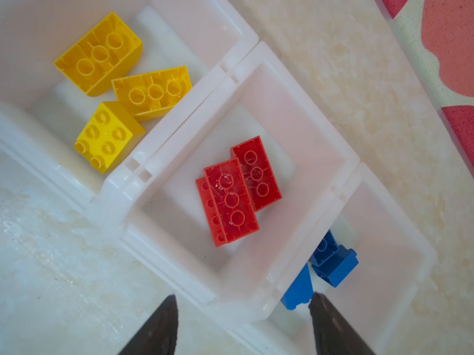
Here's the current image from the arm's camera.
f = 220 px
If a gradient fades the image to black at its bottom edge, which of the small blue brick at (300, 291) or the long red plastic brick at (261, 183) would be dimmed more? the small blue brick
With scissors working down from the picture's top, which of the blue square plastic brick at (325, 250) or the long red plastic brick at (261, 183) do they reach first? the long red plastic brick
